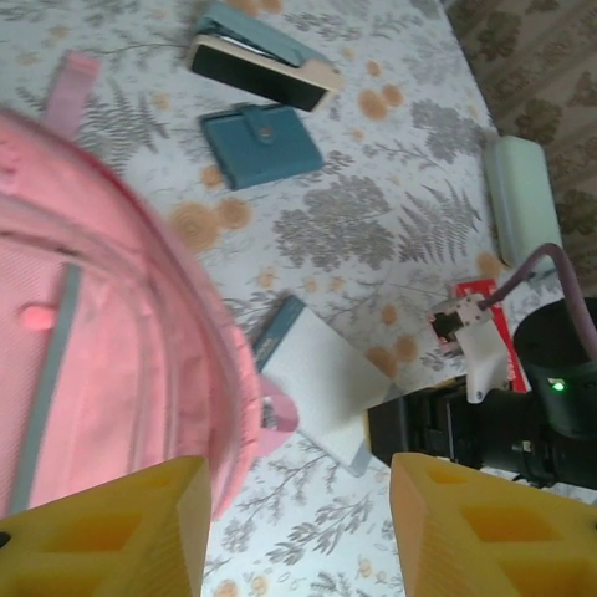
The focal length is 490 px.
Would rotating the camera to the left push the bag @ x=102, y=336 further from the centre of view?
No.
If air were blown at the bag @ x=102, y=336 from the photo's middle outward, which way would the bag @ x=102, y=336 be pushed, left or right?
Left.
